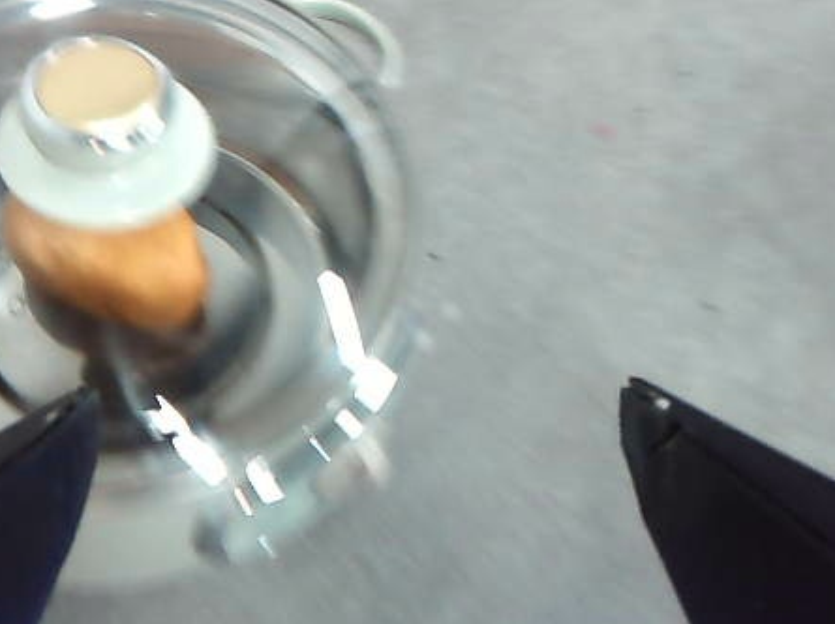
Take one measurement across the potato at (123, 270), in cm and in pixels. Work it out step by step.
Physical size ≈ 7.9 cm
Edges: (17, 262), (208, 277)
Size in pixels = √((208 - 17)² + (277 - 262)²) = 192 px
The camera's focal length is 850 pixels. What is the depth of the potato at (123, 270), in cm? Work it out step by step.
Distance = focal length × physical size / size in pixels = 850 × 7.9 / 192 = 35.0 cm
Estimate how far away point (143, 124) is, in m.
0.270
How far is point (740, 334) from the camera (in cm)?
49.3
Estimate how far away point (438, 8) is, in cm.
58.9
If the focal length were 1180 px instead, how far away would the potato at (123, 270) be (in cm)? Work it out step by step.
Distance = focal length × physical size / size in pixels = 1180 × 7.9 / 192 = 48.6 cm
